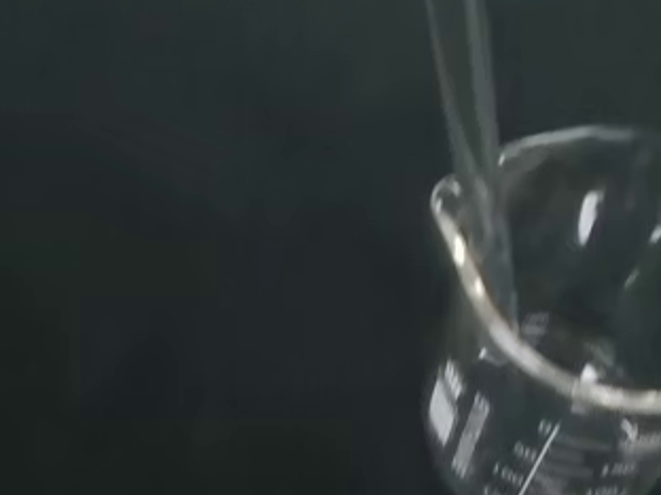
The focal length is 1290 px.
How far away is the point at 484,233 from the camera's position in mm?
300

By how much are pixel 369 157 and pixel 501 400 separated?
0.136 metres

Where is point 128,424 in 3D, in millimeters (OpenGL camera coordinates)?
(-57, -50, -363)

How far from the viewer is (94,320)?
1.241 feet

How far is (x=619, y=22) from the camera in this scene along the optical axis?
0.442m

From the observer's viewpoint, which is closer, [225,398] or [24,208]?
[225,398]

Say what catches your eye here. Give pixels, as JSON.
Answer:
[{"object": "glass rod", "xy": [467, 138]}]

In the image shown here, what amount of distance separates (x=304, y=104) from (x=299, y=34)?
0.029m

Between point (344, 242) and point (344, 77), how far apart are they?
63mm

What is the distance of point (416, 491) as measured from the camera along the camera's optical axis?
35.7 centimetres

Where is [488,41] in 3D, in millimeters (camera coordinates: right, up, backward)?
(52, 69, -436)

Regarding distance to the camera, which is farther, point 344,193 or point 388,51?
point 388,51

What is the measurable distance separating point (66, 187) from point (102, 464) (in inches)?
3.67

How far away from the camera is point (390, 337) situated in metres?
0.380

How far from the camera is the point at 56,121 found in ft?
1.356

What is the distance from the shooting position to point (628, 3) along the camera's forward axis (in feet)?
1.466

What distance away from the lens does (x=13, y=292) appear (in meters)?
0.382

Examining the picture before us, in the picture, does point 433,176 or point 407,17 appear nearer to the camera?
point 433,176
